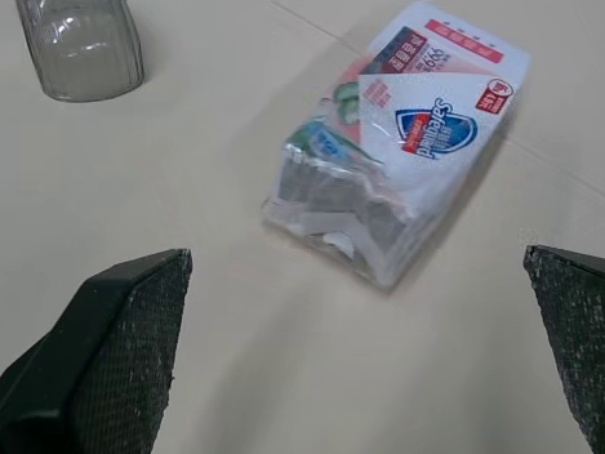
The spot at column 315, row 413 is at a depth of fourteen centimetres.
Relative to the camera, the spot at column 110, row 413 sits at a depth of seven centimetres.
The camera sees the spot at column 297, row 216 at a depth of seventeen centimetres.
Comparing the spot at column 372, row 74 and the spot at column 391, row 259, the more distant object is the spot at column 372, row 74.
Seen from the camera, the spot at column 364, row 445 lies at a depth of thirteen centimetres.
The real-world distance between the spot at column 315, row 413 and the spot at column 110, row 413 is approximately eight centimetres.
